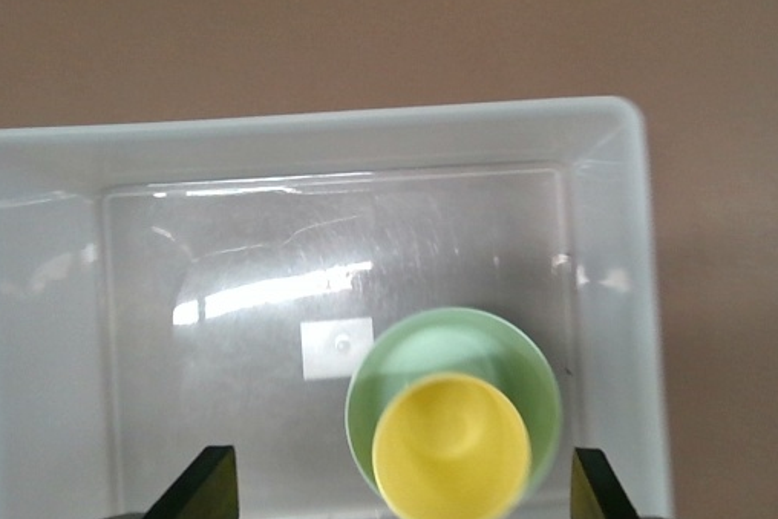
<question>what is distance of the cup at (x=455, y=408) to the camera
Give it in inches. Answer in JSON.</question>
<answer>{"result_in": 13.2}</answer>
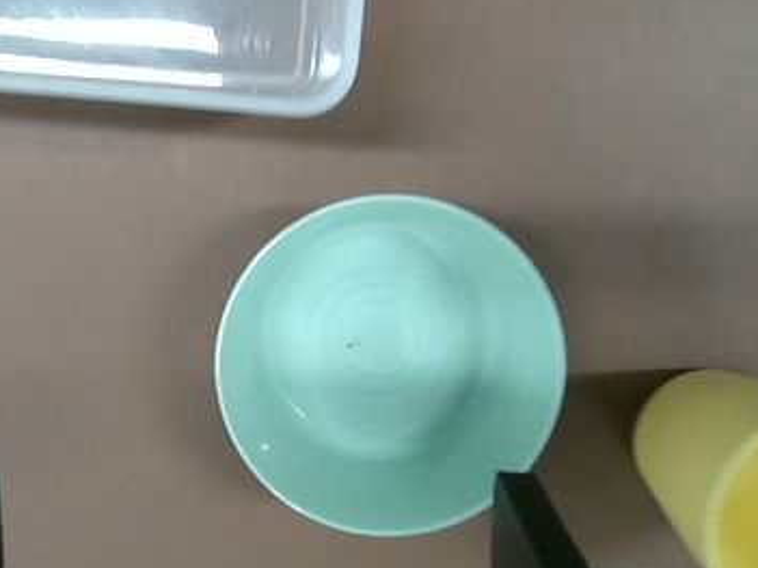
<question>what is distance of the bowl at (x=389, y=348) to the camera
Give it in inches. Answer in JSON.</question>
<answer>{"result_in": 13.0}</answer>
